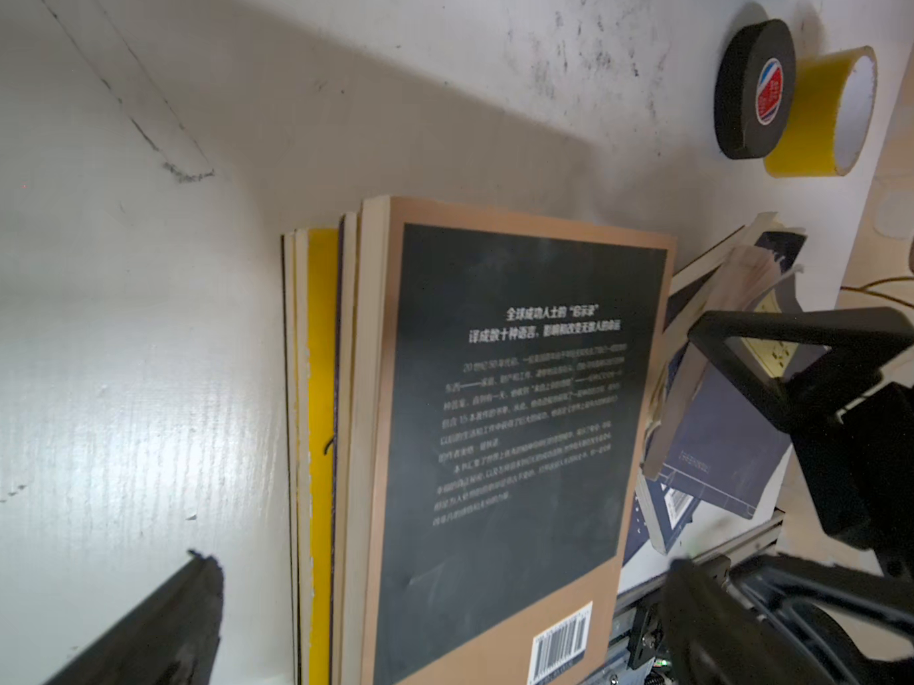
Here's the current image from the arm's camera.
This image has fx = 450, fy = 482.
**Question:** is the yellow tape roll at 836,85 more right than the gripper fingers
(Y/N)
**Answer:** Y.

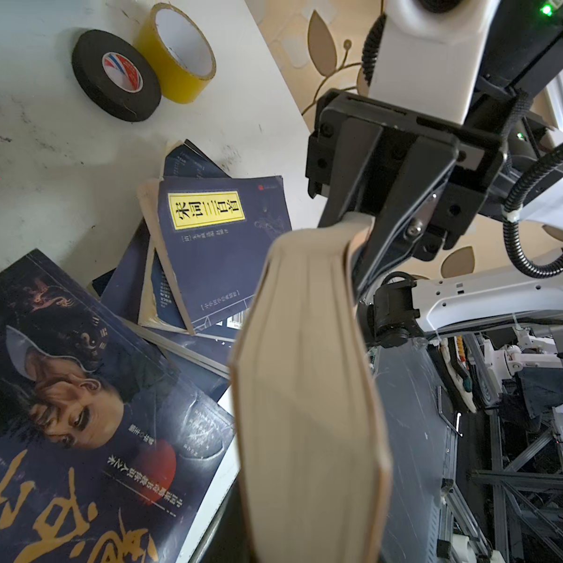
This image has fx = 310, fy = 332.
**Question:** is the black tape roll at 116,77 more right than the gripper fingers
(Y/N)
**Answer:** N.

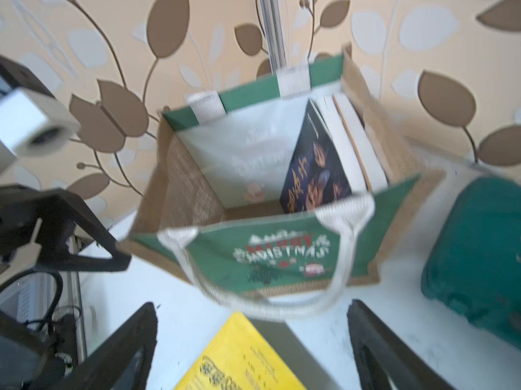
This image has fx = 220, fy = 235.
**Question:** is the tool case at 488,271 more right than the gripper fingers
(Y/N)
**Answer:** Y.

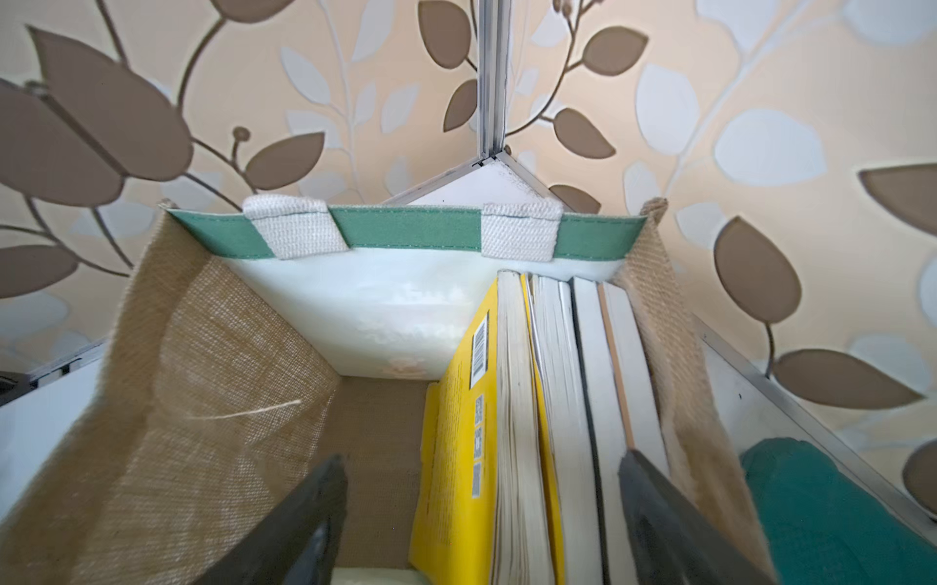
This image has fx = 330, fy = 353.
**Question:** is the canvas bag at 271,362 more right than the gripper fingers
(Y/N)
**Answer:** N.

